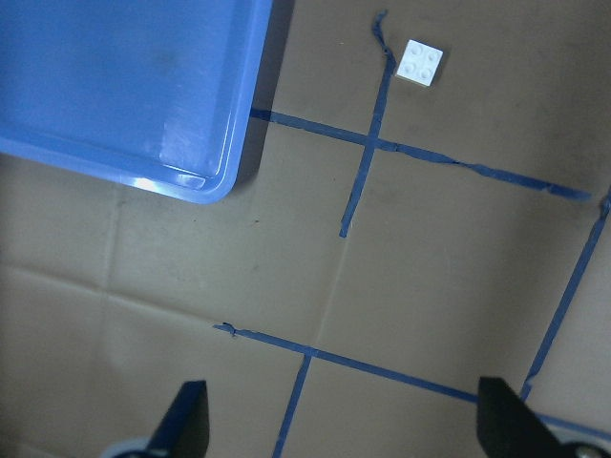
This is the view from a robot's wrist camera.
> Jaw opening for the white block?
about 32 mm
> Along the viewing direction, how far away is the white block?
about 399 mm
